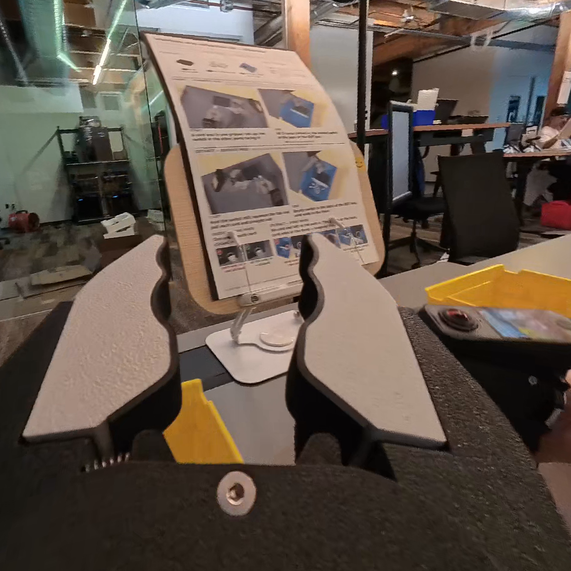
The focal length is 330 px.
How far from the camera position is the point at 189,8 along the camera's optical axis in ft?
10.737

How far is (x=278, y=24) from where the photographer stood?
3.682 m

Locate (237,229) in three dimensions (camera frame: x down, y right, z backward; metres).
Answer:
(-0.078, -0.068, -0.443)

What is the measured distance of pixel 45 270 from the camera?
10.215 feet

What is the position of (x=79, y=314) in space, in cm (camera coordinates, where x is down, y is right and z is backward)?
(0.7, -5.3, -8.0)

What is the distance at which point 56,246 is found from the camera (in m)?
4.434

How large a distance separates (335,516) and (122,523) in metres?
0.030

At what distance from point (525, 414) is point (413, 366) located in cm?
25.5

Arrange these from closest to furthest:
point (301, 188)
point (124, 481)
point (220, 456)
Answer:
point (124, 481)
point (220, 456)
point (301, 188)

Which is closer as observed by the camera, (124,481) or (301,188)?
(124,481)

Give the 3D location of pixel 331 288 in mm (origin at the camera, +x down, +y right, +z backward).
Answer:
(0, 12, -101)

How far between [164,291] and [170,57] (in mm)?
510

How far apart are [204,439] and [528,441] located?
25.5 centimetres

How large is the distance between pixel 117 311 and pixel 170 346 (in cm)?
2.0

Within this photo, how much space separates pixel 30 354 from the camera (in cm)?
6.9

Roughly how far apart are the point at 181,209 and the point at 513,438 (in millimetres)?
398

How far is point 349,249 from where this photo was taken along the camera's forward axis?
0.537 meters

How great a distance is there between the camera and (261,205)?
46.4cm

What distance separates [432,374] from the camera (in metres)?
0.080

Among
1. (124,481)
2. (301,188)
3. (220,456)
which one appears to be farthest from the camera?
(301,188)

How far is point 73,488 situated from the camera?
0.158 feet
